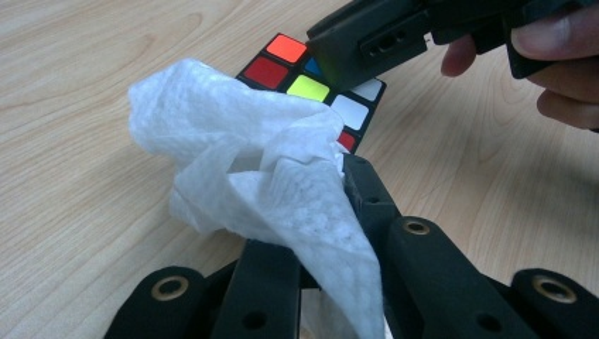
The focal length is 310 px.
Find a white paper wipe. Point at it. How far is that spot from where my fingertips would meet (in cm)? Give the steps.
Where the fingertips would meet: at (327, 187), depth ≈ 11.2 cm
White paper wipe: at (247, 139), depth ≈ 8.2 cm
Forward = object depth − fingertip depth = 8.2 − 11.2 = -3.0 cm
Right of the fingertips ≈ -2.4 cm
Down from the fingertips ≈ -1.5 cm
Distance = √(forward² + right² + down²) = √((-3.0)² + (-2.4)² + (-1.5)²) = 4.1 cm
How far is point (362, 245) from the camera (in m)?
0.061
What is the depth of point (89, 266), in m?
0.126
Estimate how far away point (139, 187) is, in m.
0.148
